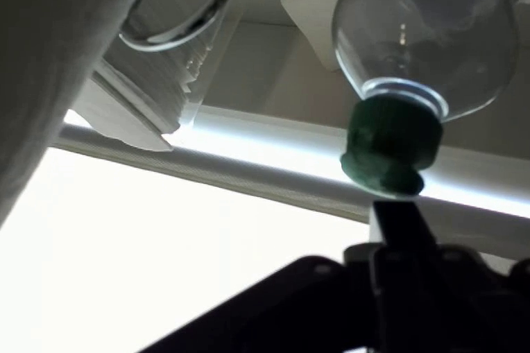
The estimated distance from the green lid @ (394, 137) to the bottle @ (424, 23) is 3.9 cm.
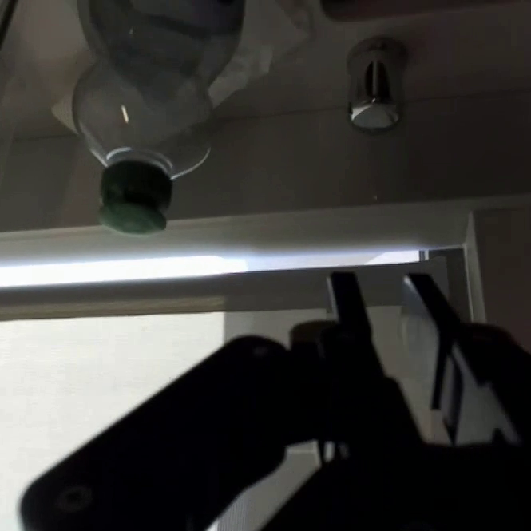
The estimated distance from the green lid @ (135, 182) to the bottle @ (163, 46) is 6.6 cm.
